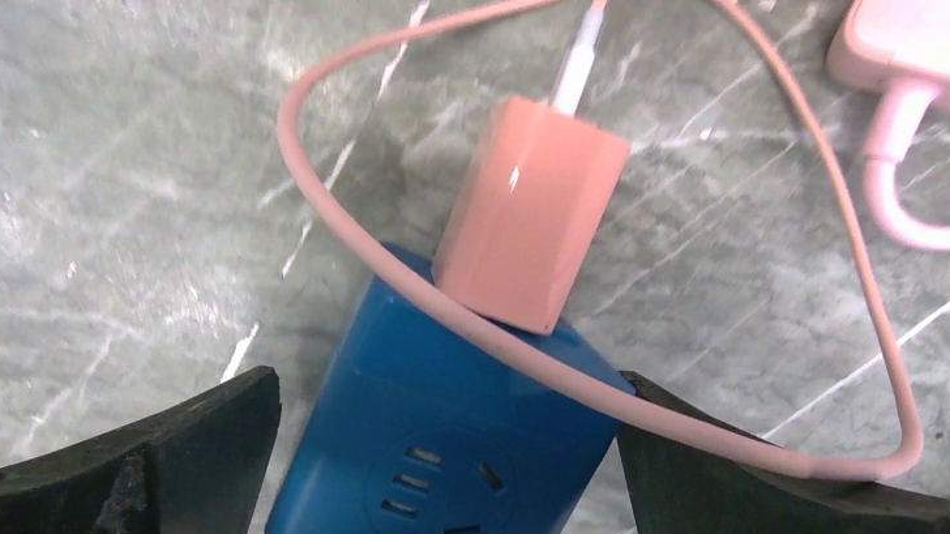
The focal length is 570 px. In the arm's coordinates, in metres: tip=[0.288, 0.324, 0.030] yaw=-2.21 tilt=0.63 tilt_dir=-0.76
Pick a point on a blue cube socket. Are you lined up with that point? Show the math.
Blue cube socket: pixel (450, 485)
Going straight down, the gripper lands at: (443, 381)
Gap right in the image ≈ -0.001 m
Gap up in the image ≈ -0.007 m
Image right, in the arm's axes = (cos(yaw), sin(yaw)) = (cos(-2.21), sin(-2.21)) = (-0.597, -0.803)
Image up, in the arm's axes = (-sin(yaw), cos(yaw)) = (0.803, -0.597)
Move = gap right × image right + gap up × image up = -0.001 × (-0.597, -0.803) + (-0.007) × (0.803, -0.597) = (-0.005, 0.005) m
Goal = tip + move = (0.288, 0.324) + (-0.005, 0.005) = (0.283, 0.329) m
Length of the move = √((-0.005)² + 0.005²) = 0.007 m
Lined up (within 0.02 m)? 0.007 < 0.02, so yes
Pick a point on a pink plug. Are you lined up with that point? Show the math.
Pink plug: pixel (529, 216)
Going straight down, the gripper lands at: (443, 381)
Gap right in the image ≈ 0.015 m
Gap up in the image ≈ 0.045 m
Image right, in the arm's axes = (cos(yaw), sin(yaw)) = (cos(-2.21), sin(-2.21)) = (-0.597, -0.803)
Image up, in the arm's axes = (-sin(yaw), cos(yaw)) = (0.803, -0.597)
Move = gap right × image right + gap up × image up = 0.015 × (-0.597, -0.803) + 0.045 × (0.803, -0.597) = (0.027, -0.039) m
Goal = tip + move = (0.288, 0.324) + (0.027, -0.039) = (0.315, 0.285) m
Length of the move = √(0.027² + (-0.039)²) = 0.047 m
Lined up (within 0.02 m)? 0.047 ≥ 0.02, so no
